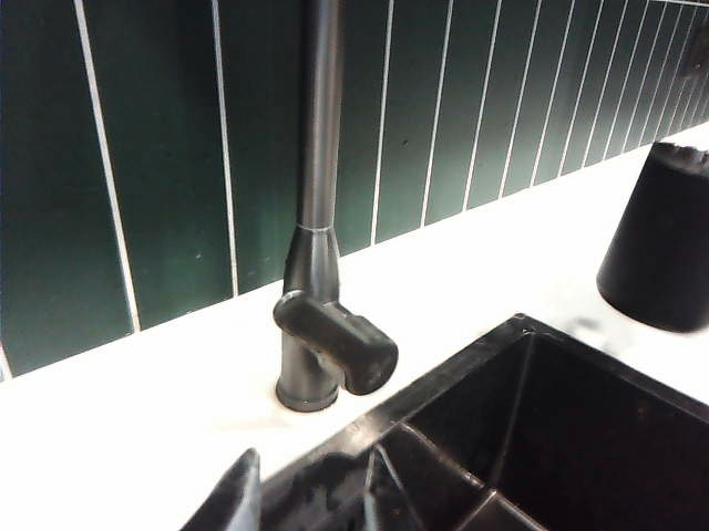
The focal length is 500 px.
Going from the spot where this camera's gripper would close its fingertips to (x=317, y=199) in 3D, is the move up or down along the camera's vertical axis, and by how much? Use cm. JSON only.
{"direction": "up", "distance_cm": 7.9}

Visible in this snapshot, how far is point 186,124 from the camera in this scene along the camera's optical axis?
0.320 m

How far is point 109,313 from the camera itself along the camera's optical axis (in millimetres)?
333

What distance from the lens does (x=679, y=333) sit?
1.639 ft

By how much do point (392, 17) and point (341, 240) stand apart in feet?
0.631

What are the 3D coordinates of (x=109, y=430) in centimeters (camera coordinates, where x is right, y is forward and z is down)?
(-17.3, 34.4, 11.2)

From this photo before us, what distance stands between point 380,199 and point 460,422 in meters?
0.215

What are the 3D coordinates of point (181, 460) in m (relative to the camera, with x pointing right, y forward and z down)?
(-0.119, 0.328, 0.126)

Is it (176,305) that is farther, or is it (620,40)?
(620,40)

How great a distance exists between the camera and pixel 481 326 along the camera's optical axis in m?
0.493

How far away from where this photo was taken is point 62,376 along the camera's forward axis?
0.319 m

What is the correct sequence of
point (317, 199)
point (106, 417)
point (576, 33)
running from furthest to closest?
1. point (576, 33)
2. point (106, 417)
3. point (317, 199)

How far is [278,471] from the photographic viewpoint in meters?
0.323

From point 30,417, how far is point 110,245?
0.117 metres

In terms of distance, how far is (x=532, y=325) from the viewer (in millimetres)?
488

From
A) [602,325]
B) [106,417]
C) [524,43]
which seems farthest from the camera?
[524,43]

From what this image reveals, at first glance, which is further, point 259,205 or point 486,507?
point 486,507

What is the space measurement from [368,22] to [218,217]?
0.190 metres

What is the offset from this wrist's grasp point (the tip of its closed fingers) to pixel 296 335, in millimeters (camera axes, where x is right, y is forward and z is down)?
(-25, 162, -3)

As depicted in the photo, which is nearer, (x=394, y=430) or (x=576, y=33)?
(x=394, y=430)

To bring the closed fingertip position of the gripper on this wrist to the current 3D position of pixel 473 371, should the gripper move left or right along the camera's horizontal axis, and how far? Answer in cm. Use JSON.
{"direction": "right", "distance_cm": 10.2}

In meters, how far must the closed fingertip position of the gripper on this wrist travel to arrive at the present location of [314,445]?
0.267

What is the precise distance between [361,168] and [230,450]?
0.833 feet

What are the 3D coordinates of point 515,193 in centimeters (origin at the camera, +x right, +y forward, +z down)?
(20.3, 67.4, -9.9)

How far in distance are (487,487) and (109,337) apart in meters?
0.412

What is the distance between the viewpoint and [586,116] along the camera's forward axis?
2.420ft

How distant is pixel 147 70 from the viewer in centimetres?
29.2
